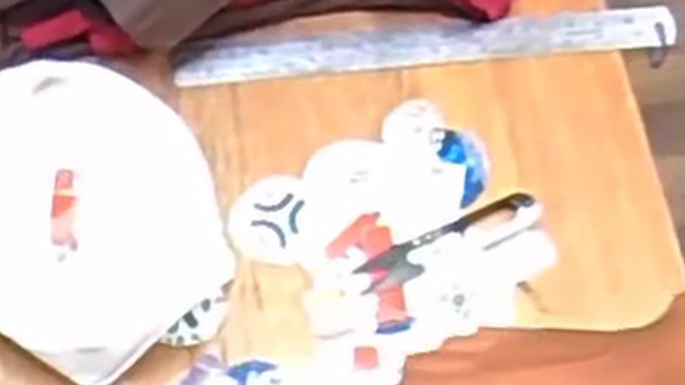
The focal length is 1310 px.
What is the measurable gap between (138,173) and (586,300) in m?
0.282

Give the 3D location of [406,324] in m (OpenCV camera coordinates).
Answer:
(0.038, 0.079, 0.778)

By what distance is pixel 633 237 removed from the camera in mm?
806

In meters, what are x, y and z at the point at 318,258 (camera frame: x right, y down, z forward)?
(-0.015, 0.040, 0.796)

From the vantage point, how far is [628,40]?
0.876m

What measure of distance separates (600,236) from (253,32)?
25.6 cm

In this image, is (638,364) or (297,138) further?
(297,138)

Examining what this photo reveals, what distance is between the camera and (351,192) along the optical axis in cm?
81.2

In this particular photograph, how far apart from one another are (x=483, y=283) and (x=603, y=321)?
2.97 inches

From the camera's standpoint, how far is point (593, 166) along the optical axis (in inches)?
32.67

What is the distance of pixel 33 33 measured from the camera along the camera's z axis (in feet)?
2.663

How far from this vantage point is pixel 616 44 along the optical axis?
2.873 feet

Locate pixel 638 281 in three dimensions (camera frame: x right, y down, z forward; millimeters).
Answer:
(178, 54, 789)

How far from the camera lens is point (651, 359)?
23.83 inches

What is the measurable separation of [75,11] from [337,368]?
270mm

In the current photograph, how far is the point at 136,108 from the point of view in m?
0.792

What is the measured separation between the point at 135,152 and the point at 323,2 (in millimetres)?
161

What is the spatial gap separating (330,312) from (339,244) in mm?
45

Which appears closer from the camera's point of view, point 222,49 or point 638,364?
point 638,364

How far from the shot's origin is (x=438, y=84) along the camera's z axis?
33.31 inches
